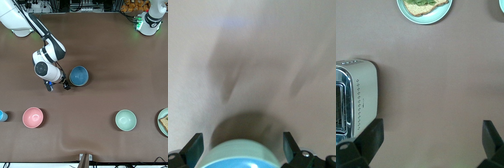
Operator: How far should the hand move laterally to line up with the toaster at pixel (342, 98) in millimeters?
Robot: Estimate: 290 millimeters left.
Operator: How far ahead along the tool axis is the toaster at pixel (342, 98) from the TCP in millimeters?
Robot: Around 326 millimeters to go.
